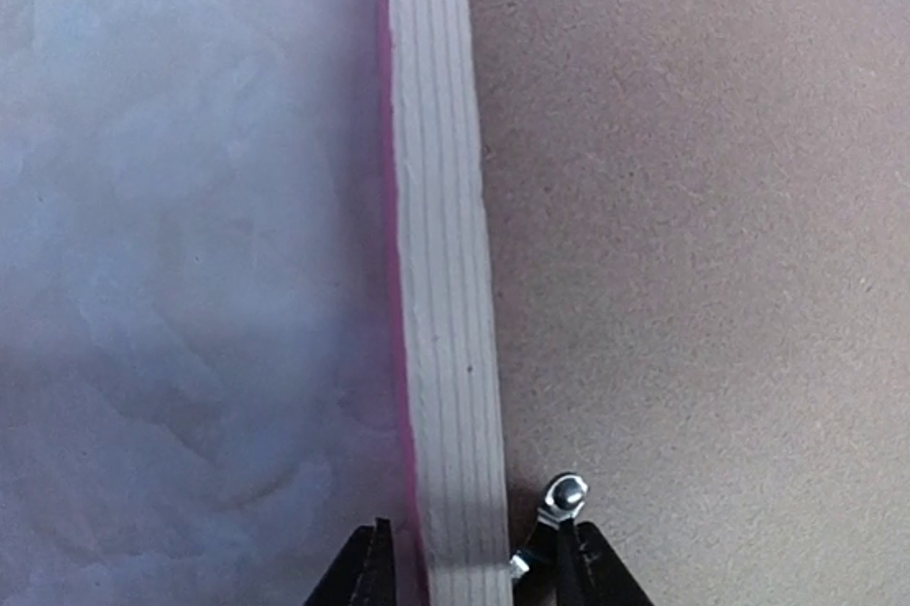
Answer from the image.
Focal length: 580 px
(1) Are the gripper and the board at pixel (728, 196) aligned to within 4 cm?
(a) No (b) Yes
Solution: (a)
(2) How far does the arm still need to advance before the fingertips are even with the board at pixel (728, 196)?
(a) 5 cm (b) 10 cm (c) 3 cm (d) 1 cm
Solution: (a)
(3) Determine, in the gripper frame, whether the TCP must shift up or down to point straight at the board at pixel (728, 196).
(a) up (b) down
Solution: (a)
